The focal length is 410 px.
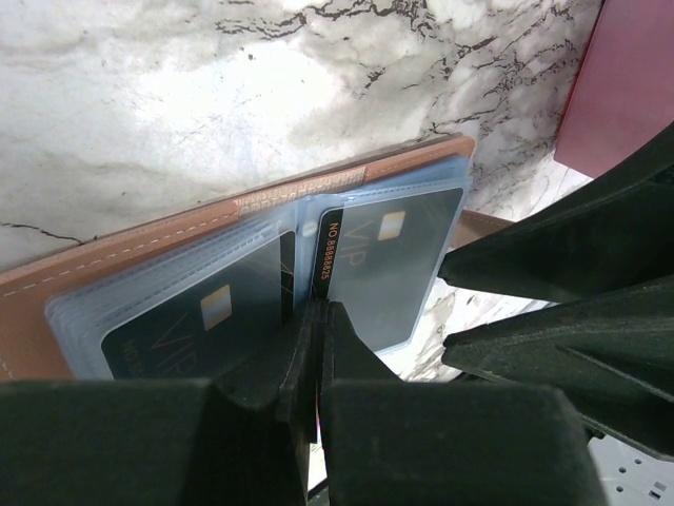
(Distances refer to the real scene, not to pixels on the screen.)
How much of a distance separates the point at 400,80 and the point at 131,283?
9.2 centimetres

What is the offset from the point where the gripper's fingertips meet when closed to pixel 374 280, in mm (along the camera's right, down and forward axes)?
(19, -10, 3)

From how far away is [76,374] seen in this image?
8.7cm

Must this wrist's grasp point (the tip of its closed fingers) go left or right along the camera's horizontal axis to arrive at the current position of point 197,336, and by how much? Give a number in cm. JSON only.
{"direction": "left", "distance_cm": 2.9}

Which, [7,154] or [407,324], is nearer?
[7,154]

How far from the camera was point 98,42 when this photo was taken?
0.219ft

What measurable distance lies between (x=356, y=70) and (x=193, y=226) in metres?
0.058

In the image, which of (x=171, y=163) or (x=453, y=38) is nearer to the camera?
(x=171, y=163)

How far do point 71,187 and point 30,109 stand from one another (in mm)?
15

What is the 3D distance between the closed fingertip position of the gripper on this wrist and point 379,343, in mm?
46

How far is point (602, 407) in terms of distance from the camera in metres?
0.136

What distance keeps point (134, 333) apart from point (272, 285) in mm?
39

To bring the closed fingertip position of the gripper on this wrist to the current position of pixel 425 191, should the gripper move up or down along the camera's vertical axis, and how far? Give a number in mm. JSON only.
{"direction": "up", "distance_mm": 41}

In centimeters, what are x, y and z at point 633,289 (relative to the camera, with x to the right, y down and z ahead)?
(8.3, 0.9, 11.6)

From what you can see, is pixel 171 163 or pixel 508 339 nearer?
pixel 171 163

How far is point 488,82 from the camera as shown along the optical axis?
0.155 meters

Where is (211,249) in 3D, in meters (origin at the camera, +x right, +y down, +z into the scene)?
(-0.031, -0.002, 0.098)

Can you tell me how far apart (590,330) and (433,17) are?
100mm

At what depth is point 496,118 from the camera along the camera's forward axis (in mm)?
175

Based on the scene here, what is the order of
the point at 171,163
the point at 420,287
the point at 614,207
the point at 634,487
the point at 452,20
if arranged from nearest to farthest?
the point at 171,163 < the point at 452,20 < the point at 614,207 < the point at 420,287 < the point at 634,487

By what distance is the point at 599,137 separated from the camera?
21.5cm

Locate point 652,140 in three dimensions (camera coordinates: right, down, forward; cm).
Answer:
(11.1, -4.2, 14.6)

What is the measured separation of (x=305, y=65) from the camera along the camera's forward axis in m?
0.097

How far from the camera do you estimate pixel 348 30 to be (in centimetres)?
9.9

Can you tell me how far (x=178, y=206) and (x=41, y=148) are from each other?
29mm

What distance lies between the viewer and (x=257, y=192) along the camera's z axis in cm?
10.7

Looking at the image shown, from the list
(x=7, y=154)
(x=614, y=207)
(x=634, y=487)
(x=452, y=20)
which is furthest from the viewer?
(x=634, y=487)
